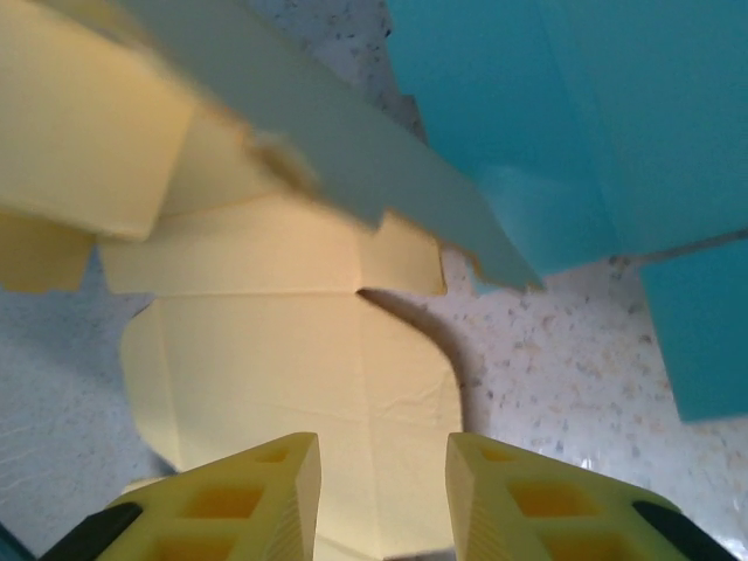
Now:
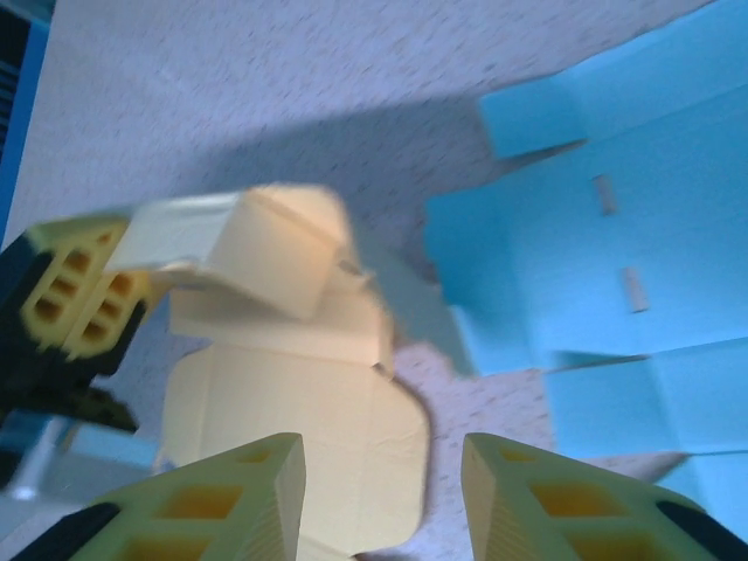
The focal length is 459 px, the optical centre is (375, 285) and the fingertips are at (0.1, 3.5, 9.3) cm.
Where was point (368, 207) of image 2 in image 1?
[305, 28]
